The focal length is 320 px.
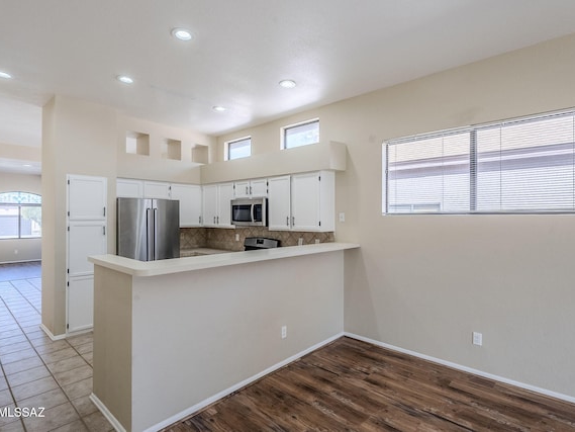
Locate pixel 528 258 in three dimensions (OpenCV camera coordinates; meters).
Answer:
(2.12, 0.37, 2.86)

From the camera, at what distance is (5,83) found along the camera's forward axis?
347 centimetres

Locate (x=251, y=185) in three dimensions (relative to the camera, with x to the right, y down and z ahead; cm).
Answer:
(-56, -46, 482)

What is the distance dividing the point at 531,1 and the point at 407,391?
10.2 feet

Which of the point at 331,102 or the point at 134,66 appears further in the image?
the point at 331,102

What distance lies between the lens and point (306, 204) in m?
4.12

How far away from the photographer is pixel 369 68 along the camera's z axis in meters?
3.22

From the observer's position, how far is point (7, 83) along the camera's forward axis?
3474mm

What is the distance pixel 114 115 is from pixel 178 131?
1.22m

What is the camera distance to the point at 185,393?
2.38 metres

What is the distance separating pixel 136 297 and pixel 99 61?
7.71 feet

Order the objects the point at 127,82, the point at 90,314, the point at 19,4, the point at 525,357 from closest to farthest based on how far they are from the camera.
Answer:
1. the point at 19,4
2. the point at 525,357
3. the point at 127,82
4. the point at 90,314

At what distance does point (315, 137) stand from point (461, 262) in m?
2.46

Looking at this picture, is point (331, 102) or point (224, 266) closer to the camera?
point (224, 266)

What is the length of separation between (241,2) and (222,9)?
0.15m

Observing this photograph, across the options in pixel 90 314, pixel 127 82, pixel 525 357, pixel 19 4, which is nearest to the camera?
pixel 19 4

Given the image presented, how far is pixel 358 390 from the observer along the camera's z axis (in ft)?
9.15

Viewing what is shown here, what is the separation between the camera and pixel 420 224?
11.4 feet

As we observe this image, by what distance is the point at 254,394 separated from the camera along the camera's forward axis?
8.79ft

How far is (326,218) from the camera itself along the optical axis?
159 inches

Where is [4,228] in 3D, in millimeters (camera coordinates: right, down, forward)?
(-8956, 384, 9831)

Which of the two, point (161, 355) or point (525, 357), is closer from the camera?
point (161, 355)

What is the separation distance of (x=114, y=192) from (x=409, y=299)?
4.07 metres
